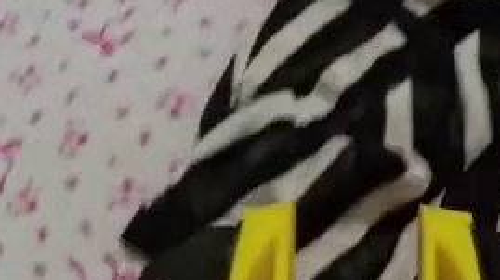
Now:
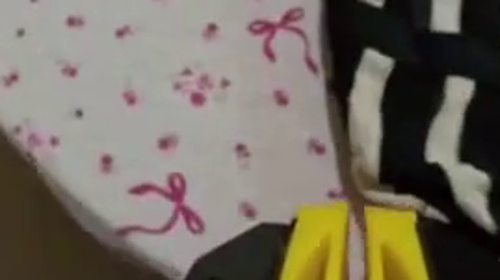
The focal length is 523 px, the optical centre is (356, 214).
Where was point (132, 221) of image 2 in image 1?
out of view
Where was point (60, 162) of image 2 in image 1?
out of view
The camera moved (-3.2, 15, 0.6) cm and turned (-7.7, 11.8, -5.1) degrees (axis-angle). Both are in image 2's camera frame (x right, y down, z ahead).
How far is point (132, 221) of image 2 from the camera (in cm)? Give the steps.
Match in image 1: out of view, so can't triangulate
Estimated depth: about 18.9 cm
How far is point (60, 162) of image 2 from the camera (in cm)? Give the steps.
Match in image 1: out of view, so can't triangulate
Estimated depth: about 18.3 cm
